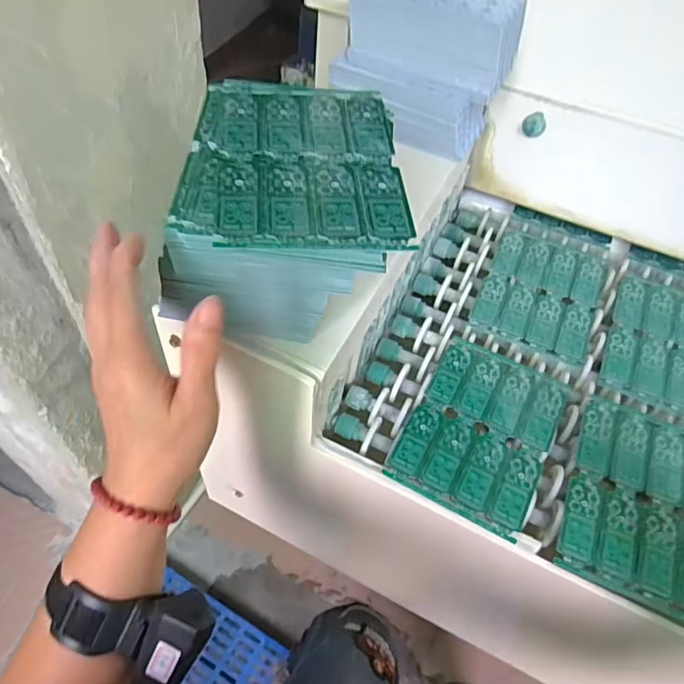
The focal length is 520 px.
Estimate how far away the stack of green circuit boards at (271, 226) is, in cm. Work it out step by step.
Edge pixels: (283, 85), (283, 340)
Actual span: about 18.7 cm
Span in the image = 340 - 85 = 255 px
Depth = focal length * actual span / span in the image = 520 * 18.7 / 255 = 38.1 cm
